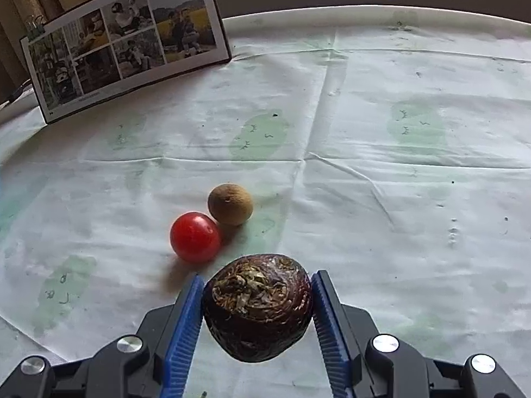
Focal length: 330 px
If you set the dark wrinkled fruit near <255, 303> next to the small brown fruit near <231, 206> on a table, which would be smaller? the small brown fruit
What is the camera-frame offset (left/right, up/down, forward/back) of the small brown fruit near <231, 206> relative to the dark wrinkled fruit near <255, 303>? left: 1.4cm, up: 2.8cm, forward: 8.9cm
